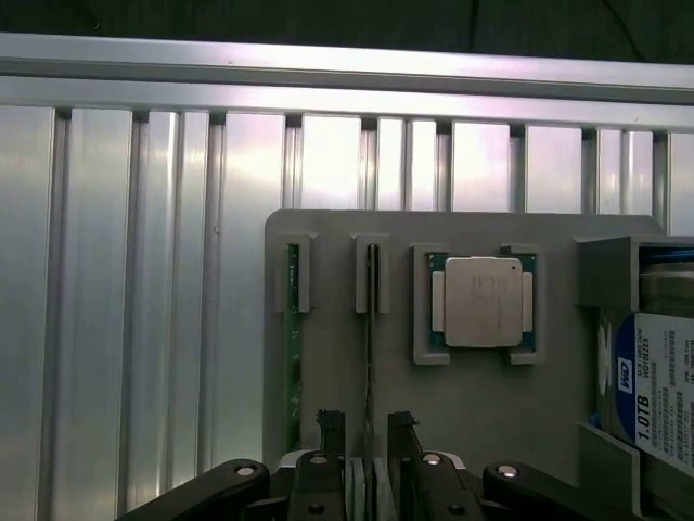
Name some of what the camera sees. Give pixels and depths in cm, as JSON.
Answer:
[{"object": "edge-on ram", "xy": [371, 314], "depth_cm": 18.7}, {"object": "grey holder", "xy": [487, 413], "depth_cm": 21.5}]

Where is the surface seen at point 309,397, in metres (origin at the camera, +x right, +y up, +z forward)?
(-0.018, -0.066, 0.212)

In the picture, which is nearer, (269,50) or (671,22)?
(269,50)

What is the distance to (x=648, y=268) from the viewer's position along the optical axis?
0.181 meters

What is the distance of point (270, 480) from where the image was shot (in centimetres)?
10.1

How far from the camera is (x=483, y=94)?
23.2 centimetres

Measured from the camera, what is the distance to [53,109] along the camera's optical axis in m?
0.219

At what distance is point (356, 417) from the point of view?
212mm

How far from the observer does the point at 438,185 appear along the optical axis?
227 mm

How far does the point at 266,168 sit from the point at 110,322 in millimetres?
112

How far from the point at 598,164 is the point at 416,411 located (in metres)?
0.164

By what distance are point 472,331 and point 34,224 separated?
8.92 inches

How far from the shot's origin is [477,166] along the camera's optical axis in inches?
8.92

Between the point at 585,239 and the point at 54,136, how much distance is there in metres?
0.282

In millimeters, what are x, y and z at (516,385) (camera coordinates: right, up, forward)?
(87, -61, 216)

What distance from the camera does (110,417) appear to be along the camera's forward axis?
21.5 centimetres

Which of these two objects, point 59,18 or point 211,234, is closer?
point 211,234

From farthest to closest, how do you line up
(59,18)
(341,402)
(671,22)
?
(671,22), (59,18), (341,402)
